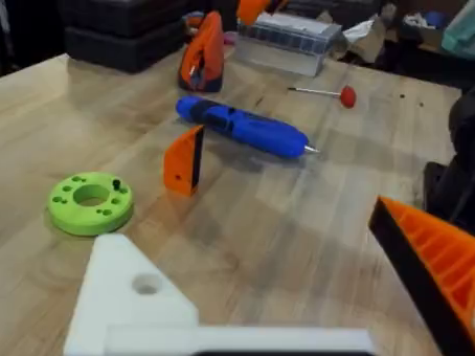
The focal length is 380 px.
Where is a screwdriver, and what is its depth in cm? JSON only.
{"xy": [272, 135], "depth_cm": 51.8}
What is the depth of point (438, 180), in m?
0.49
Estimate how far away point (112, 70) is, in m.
0.74
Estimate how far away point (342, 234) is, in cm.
42.4
